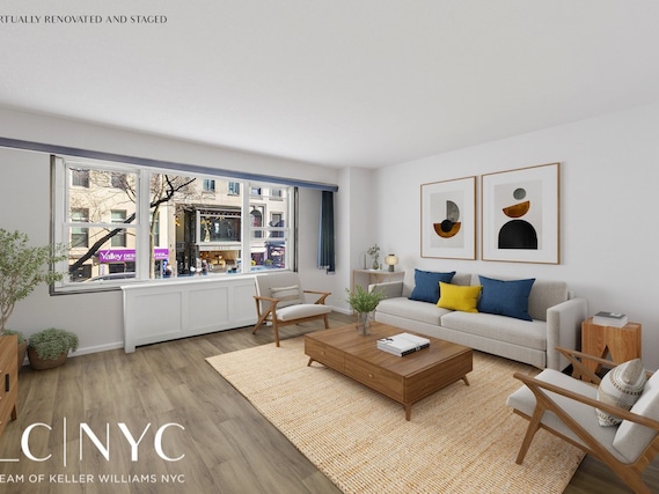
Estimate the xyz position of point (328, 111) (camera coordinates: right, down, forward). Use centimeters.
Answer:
(-1, -138, 329)

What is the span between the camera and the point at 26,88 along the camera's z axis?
114 inches

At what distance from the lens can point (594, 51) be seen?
2.14m

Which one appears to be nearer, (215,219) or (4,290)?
(4,290)

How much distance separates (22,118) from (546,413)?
523 centimetres

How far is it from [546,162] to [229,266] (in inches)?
181

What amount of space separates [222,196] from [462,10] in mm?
4089

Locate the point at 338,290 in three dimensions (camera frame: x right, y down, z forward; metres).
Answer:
(0.18, 0.82, 5.97)

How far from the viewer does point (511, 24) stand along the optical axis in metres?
1.90

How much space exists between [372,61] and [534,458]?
2840 millimetres

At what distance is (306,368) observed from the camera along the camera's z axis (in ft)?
10.9

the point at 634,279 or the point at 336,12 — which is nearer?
the point at 336,12

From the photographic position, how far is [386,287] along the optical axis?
4793 mm

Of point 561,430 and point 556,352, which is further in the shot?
point 556,352

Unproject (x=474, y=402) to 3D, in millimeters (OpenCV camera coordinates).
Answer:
(1183, 1265, 2572)

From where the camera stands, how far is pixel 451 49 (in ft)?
7.11

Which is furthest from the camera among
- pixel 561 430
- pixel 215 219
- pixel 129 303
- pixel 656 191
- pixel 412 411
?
pixel 215 219

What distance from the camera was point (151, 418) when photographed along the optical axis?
2488 mm

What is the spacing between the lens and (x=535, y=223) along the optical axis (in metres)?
3.78

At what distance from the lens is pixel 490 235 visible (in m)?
4.21

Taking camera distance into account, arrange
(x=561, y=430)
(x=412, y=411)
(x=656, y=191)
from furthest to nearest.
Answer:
(x=656, y=191) > (x=412, y=411) > (x=561, y=430)

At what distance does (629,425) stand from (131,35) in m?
3.55

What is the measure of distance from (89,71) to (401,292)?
4338 millimetres
